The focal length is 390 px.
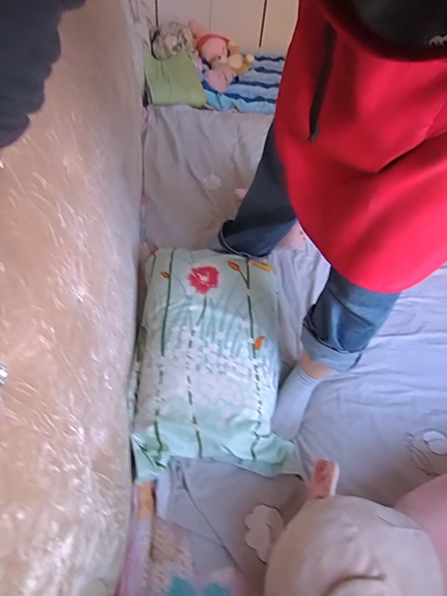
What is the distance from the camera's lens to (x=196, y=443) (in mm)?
748

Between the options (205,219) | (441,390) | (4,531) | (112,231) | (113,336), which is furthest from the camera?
(205,219)

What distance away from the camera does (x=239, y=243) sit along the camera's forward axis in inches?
39.85

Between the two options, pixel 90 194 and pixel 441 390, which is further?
pixel 441 390

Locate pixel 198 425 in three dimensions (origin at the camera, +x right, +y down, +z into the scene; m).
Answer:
(-0.049, 0.245, 0.746)

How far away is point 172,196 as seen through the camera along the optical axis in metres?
1.378

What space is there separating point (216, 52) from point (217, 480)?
2400mm

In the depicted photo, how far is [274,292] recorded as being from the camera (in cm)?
108.5

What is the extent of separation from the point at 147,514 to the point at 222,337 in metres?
0.369

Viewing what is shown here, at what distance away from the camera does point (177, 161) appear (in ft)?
4.930

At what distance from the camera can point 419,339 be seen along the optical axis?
1.074 meters

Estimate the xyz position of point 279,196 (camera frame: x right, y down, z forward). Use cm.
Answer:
(11.6, -21.0, 79.8)

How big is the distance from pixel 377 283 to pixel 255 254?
0.499 m

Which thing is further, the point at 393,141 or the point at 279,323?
the point at 279,323

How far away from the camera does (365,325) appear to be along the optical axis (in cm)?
67.7

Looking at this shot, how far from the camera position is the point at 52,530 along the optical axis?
401mm

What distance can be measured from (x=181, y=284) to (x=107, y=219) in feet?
0.718

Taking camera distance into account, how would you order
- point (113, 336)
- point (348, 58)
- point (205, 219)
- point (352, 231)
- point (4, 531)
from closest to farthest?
point (4, 531) → point (348, 58) → point (352, 231) → point (113, 336) → point (205, 219)

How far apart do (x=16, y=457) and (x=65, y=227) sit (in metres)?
0.328

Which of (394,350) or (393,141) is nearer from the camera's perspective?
(393,141)

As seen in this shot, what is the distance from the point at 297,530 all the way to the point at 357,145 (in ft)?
1.909

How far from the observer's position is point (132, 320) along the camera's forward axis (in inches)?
34.87

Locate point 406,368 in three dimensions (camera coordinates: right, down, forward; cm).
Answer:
(47.9, 18.3, 101.1)
